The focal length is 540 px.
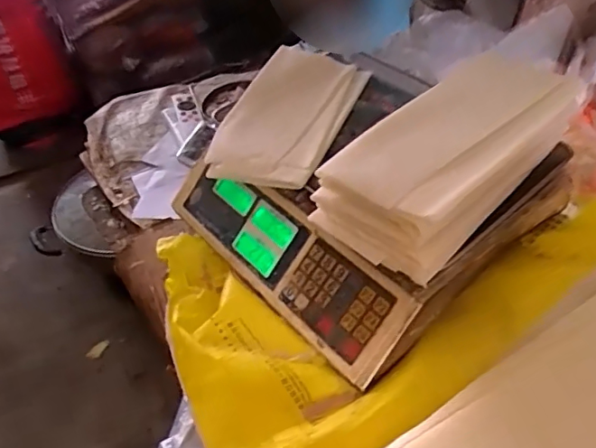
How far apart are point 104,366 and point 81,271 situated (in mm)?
218

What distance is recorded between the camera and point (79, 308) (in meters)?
1.18

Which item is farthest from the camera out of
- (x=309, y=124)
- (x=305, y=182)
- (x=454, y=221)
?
(x=309, y=124)

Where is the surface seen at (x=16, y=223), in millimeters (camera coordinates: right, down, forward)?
(-728, -1, 1398)

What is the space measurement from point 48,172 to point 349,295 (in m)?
1.28

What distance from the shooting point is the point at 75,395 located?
110.8 centimetres

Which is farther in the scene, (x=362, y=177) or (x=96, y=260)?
(x=96, y=260)

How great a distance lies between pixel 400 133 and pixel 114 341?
0.88 metres

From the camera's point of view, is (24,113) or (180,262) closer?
(180,262)

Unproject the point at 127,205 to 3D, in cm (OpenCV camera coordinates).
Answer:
(-24.7, -2.7, 78.4)

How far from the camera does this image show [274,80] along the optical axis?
2.181 feet

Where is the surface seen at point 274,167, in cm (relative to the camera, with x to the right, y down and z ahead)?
(-2.5, -5.8, 55.5)

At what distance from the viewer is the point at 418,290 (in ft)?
1.59

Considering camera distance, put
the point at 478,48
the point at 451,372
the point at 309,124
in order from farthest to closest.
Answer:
the point at 478,48 → the point at 309,124 → the point at 451,372

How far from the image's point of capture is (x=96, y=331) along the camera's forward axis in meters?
1.16

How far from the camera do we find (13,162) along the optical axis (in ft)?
5.35

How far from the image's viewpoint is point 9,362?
1154 millimetres

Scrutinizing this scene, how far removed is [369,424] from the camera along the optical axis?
462mm

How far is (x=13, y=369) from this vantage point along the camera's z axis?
1.15 meters

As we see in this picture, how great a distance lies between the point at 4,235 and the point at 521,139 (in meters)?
1.32

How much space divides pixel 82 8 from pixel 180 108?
94.4 cm

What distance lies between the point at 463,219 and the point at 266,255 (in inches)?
8.61

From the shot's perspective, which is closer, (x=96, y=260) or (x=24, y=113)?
(x=96, y=260)
